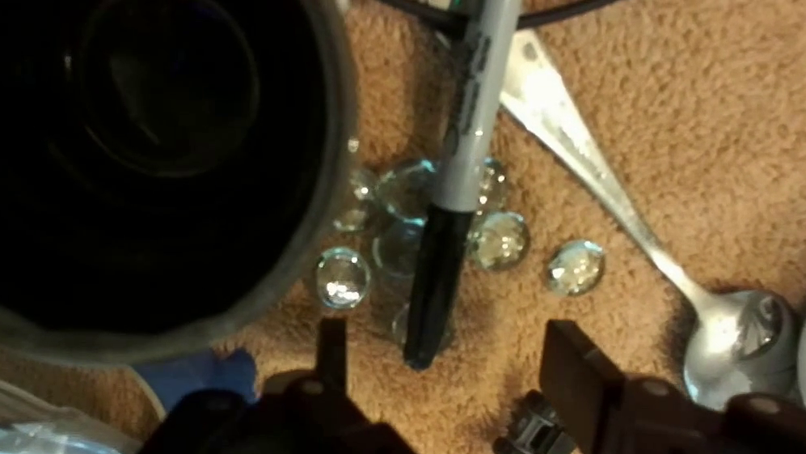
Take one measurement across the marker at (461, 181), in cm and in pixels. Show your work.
Physical size ≈ 1.1 cm
Opposite edges: (437, 176), (479, 185)
Size in pixels = √((479 − 437)² + (185 − 176)²) = 43 px
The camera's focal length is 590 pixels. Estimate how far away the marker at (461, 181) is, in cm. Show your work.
Distance = focal length × physical size / size in pixels = 590 × 1.1 / 43 = 15.1 cm
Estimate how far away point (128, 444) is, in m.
0.161
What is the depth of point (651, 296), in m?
0.190
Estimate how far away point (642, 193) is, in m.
0.176
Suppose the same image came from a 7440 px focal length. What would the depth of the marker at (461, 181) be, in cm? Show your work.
Distance = focal length × physical size / size in pixels = 7440 × 1.1 / 43 = 190.3 cm
